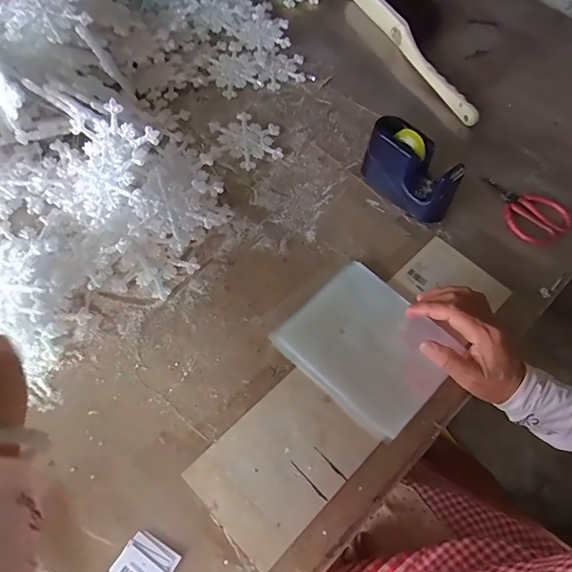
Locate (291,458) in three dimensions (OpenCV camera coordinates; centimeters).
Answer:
(0.6, 17.0, 39.9)

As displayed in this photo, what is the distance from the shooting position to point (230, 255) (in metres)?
0.516

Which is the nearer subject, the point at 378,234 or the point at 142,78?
the point at 378,234

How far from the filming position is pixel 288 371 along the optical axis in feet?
1.451

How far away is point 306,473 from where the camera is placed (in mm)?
393

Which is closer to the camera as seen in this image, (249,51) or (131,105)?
(131,105)

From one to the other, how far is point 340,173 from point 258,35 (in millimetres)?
331

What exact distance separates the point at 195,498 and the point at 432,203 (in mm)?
438

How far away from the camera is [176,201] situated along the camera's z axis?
1.645 feet

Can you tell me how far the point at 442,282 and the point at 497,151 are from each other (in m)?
0.307

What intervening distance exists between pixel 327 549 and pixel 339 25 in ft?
2.921

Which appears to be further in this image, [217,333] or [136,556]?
[217,333]

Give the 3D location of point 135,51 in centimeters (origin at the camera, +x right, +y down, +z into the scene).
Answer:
(-22.9, -35.9, 67.1)

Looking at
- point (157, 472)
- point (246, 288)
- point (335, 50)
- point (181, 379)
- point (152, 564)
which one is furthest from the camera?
point (335, 50)

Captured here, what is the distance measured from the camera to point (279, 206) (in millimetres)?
563

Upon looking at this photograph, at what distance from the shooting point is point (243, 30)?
2.466 ft

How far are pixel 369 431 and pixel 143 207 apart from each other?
34.8 centimetres

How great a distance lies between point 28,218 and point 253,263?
11.42 inches

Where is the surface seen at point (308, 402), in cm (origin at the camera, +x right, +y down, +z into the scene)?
(2.4, 12.2, 42.7)

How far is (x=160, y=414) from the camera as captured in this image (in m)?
0.416

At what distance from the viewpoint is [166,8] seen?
2.506 feet

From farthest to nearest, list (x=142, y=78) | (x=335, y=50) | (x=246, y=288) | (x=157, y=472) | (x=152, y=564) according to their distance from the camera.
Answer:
(x=335, y=50), (x=142, y=78), (x=246, y=288), (x=157, y=472), (x=152, y=564)

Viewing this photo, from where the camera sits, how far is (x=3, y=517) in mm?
235
